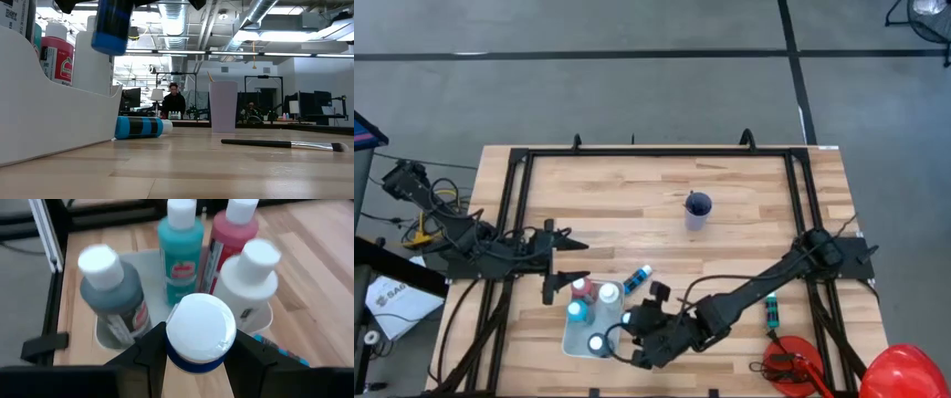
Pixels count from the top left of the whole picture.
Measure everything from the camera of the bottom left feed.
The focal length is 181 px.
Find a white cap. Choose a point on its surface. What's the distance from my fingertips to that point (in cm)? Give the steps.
Where the fingertips would meet: pixel (194, 329), depth ≈ 10.9 cm
White cap: pixel (200, 331), depth ≈ 6.8 cm
Forward = object depth − fingertip depth = 6.8 − 10.9 = -4.1 cm
Right of the fingertips ≈ -0.2 cm
Down from the fingertips ≈ -0.6 cm
Straight-line distance = √(forward² + right² + down²) = √((-4.1)² + (-0.2)² + (-0.6)²) = 4.1 cm
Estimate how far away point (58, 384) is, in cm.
3.5
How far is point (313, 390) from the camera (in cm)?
4.1
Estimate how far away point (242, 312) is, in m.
0.161
